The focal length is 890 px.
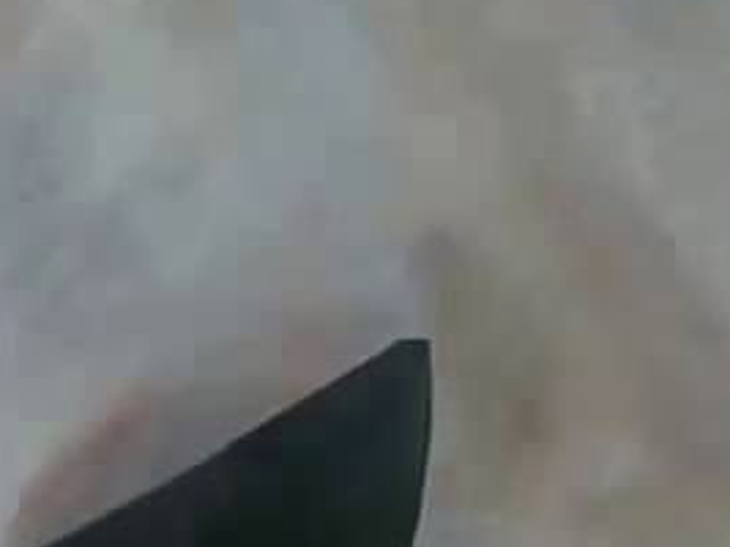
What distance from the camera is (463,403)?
26.6 centimetres

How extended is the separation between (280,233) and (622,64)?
0.112m

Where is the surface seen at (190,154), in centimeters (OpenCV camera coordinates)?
(-4.9, -3.5, 27.3)

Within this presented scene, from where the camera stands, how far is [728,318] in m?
0.249

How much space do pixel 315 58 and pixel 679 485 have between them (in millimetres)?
165

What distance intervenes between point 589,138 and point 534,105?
0.062 ft

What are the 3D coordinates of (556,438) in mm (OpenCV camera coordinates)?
(57, 49, 262)

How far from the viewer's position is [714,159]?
9.69 inches

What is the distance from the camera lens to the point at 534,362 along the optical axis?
261 millimetres

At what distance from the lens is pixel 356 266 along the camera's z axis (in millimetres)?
269

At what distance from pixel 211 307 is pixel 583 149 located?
0.119m

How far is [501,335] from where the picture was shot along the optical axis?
26.3cm

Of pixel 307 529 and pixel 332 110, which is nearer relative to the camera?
pixel 307 529

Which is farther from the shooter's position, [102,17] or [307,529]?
[102,17]

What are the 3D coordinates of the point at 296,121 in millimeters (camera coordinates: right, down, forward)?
(-19, -45, 267)

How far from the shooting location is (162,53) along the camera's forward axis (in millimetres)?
271

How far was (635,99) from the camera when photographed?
0.817 feet

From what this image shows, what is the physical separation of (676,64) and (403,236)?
0.313 ft

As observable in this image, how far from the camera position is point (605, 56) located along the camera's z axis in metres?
0.249

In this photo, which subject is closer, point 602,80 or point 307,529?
point 307,529

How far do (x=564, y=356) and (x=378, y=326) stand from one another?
5.6cm
